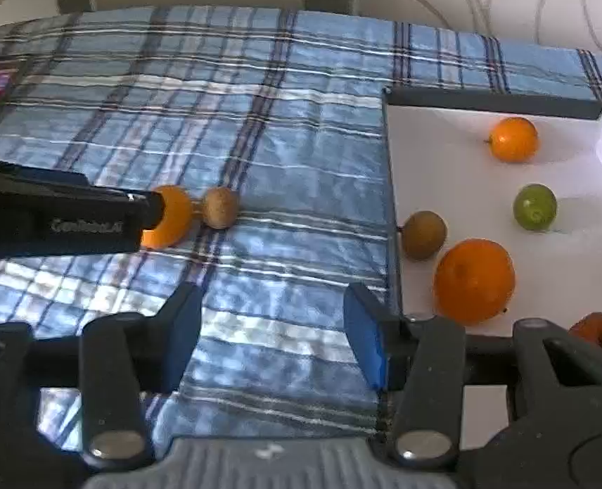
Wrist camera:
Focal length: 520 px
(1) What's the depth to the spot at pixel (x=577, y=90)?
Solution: The spot at pixel (x=577, y=90) sits about 15.9 in away.
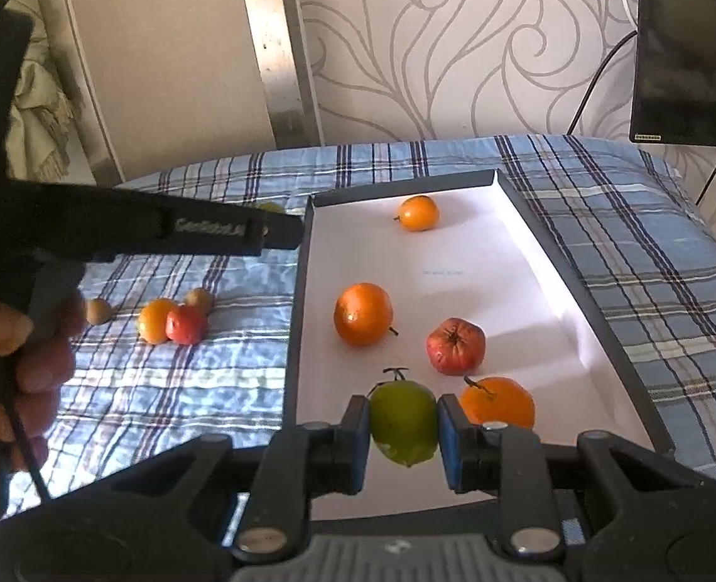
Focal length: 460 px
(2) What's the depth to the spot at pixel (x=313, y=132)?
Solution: The spot at pixel (x=313, y=132) sits about 25.5 in away.
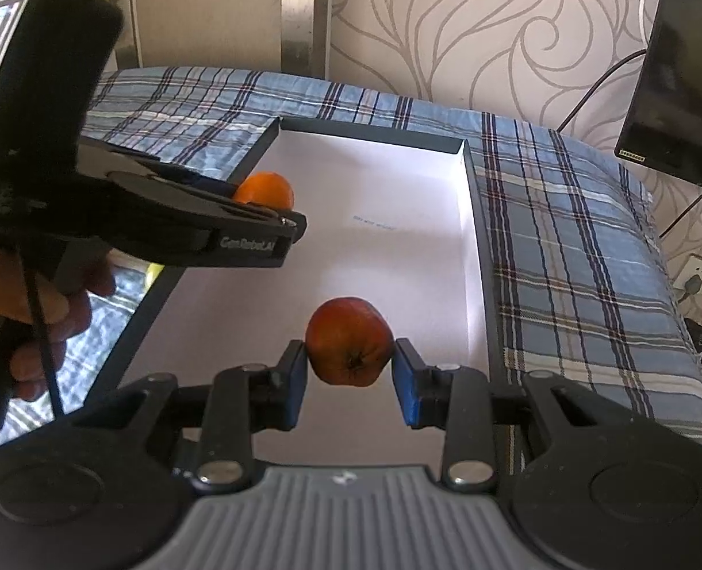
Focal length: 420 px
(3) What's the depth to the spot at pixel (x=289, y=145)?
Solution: The spot at pixel (x=289, y=145) sits about 14.5 in away.
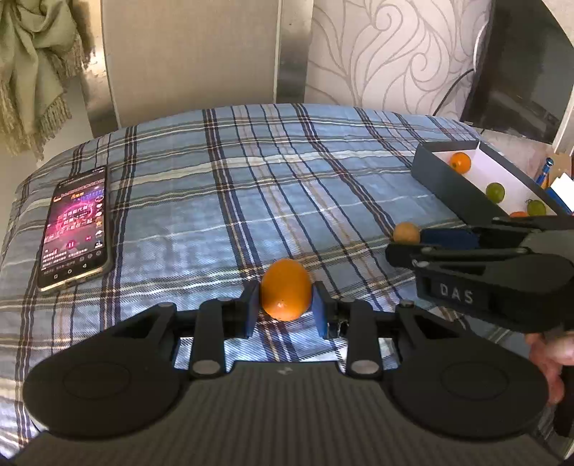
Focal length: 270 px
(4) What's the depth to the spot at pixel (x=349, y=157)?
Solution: The spot at pixel (x=349, y=157) sits about 12.2 in away.
